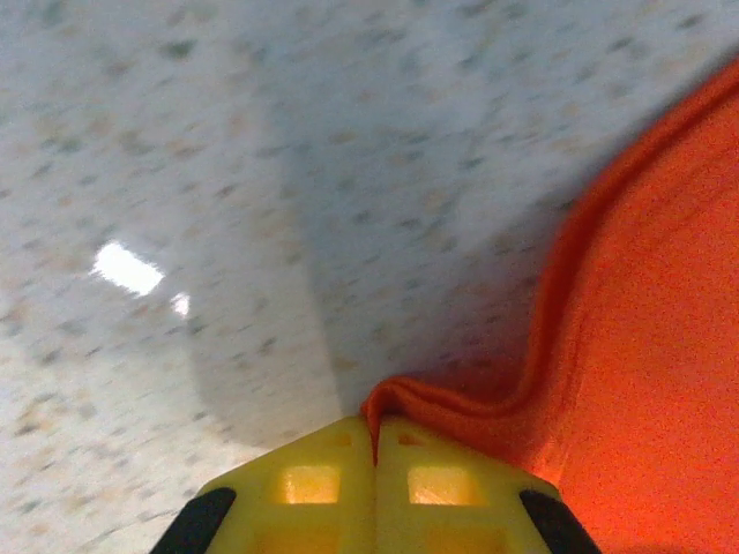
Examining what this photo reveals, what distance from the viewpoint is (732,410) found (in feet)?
0.323

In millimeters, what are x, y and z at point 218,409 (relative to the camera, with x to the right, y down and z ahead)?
(-30, 26, 88)

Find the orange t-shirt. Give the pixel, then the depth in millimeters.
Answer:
(658, 346), 91 millimeters

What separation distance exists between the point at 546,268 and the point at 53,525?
11.5cm

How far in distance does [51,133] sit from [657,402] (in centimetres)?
12.4

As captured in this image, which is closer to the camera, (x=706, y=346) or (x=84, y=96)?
(x=84, y=96)

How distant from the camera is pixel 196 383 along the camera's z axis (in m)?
0.086

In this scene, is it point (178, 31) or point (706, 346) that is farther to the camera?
point (706, 346)

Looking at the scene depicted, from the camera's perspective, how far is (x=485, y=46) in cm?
6.9

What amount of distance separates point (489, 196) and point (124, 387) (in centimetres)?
7.6

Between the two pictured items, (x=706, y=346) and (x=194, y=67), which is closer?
(x=194, y=67)

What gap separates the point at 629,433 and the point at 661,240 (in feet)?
0.145

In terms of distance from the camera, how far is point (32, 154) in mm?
69

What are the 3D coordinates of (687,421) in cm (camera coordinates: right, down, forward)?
(7.1, 3.2, 9.9)

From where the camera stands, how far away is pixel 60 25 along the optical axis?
63 millimetres

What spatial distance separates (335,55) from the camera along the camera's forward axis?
0.068m

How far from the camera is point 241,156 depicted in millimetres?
72

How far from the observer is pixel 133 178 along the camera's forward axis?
0.071 m
